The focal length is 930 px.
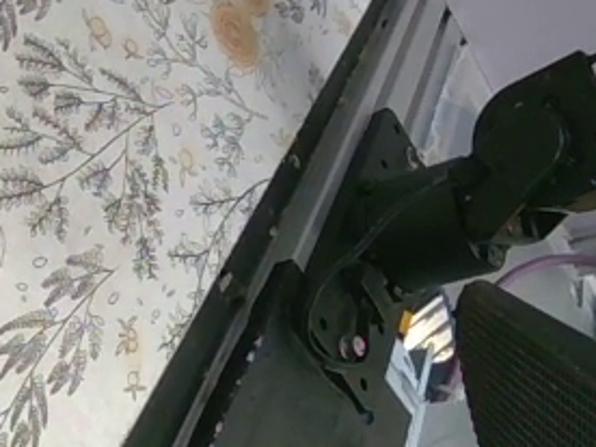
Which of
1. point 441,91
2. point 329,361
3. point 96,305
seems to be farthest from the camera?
point 441,91

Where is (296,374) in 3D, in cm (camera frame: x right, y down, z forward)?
(-0.2, 6.8, 43.0)

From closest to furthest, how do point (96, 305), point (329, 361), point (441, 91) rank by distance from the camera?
point (96, 305) → point (329, 361) → point (441, 91)

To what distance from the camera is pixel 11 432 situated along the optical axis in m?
0.290

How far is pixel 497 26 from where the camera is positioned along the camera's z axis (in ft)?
2.552

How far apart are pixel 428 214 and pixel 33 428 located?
24.6 centimetres

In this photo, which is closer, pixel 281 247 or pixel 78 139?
pixel 78 139

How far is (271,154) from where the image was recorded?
47.0 cm

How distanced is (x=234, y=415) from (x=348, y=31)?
297 millimetres

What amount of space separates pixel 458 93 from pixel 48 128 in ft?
1.457

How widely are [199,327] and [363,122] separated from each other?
0.220 metres

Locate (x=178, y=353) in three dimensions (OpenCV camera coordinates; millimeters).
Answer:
(-49, 52, 374)

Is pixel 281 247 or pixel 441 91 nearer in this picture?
pixel 281 247

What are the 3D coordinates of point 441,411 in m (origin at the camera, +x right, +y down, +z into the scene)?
(0.080, 0.106, 0.545)

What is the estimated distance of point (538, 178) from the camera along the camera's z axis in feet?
1.442

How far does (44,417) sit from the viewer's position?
0.993 feet

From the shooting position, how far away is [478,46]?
31.18 inches

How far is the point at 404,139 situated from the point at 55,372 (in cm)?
33.5

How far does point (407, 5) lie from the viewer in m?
0.694

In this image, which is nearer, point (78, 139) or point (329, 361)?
point (78, 139)

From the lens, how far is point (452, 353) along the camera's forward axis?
22.76 inches

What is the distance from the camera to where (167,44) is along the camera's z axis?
1.381 feet

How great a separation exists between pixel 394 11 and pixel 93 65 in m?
0.350
